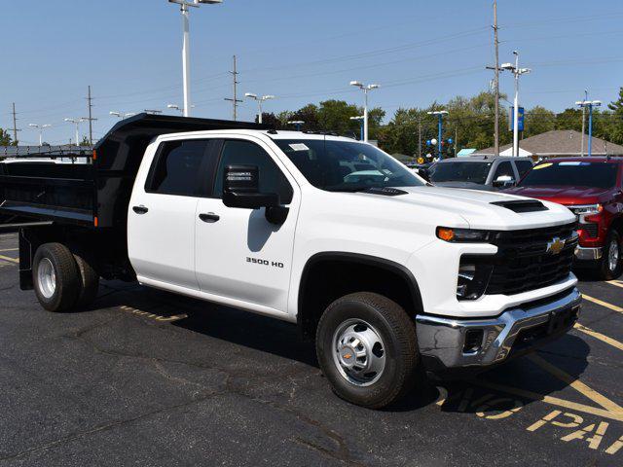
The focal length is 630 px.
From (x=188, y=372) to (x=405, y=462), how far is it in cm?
219

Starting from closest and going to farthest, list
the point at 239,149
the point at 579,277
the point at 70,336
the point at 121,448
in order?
the point at 121,448 → the point at 239,149 → the point at 70,336 → the point at 579,277

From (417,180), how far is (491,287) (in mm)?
1827

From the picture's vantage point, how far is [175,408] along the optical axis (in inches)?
173

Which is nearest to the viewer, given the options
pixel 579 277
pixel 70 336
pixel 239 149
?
pixel 239 149

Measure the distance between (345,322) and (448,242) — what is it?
94 cm

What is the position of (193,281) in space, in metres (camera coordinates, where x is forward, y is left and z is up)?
(5.48, 1.02, -0.42)

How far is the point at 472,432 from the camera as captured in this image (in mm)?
4023

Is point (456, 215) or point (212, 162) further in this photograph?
point (212, 162)

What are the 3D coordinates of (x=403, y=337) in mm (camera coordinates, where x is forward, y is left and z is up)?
(3998, -581, -655)

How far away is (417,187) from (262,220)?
4.28 feet

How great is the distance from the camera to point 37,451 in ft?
12.2

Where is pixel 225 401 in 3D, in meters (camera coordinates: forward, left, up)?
(4.52, 0.62, -1.20)

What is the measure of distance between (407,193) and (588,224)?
203 inches

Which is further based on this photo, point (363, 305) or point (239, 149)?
point (239, 149)

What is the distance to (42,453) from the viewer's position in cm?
370

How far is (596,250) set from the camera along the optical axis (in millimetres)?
8750

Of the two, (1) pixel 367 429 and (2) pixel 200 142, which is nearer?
(1) pixel 367 429

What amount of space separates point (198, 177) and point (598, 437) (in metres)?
3.64

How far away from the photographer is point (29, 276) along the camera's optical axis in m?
7.50

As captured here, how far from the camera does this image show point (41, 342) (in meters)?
5.99

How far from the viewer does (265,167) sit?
5062mm

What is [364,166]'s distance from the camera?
5.26 meters
